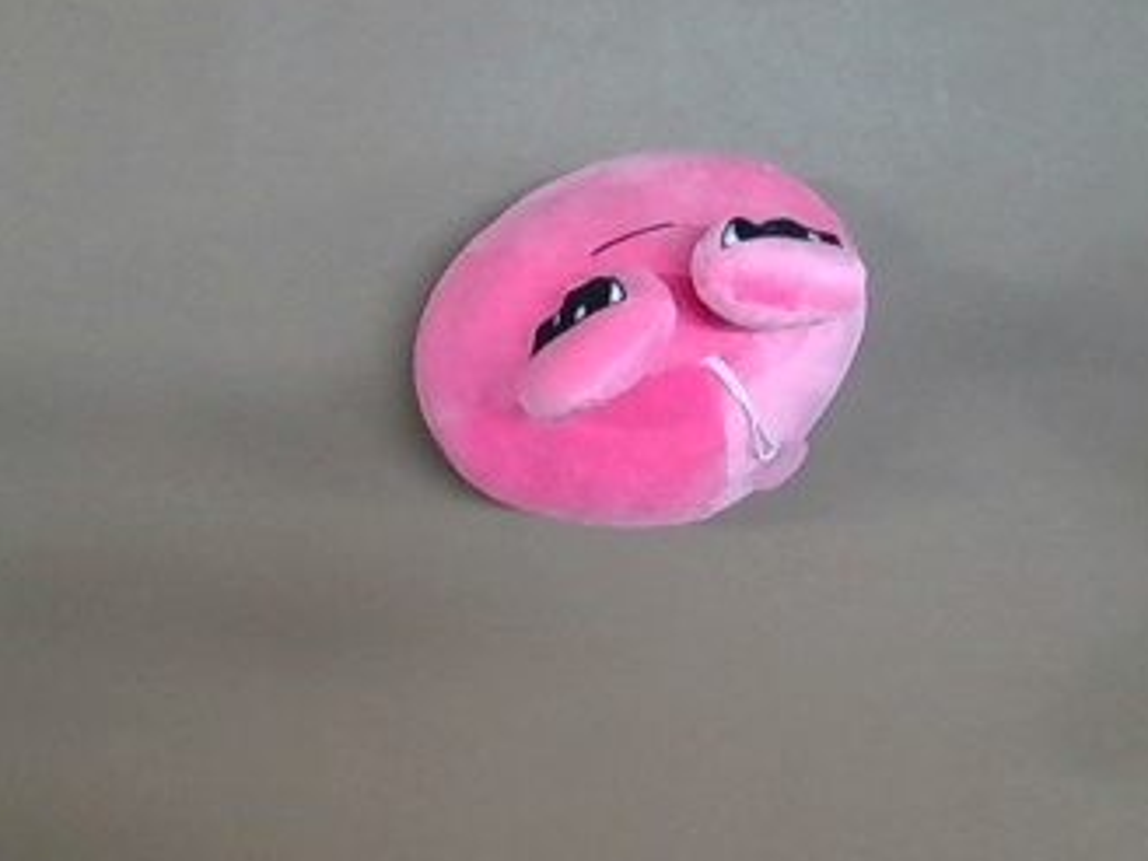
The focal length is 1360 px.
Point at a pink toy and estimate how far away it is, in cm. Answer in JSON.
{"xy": [635, 344], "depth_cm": 45.2}
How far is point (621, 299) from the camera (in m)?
0.463
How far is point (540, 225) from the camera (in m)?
0.541
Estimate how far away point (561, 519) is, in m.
0.658
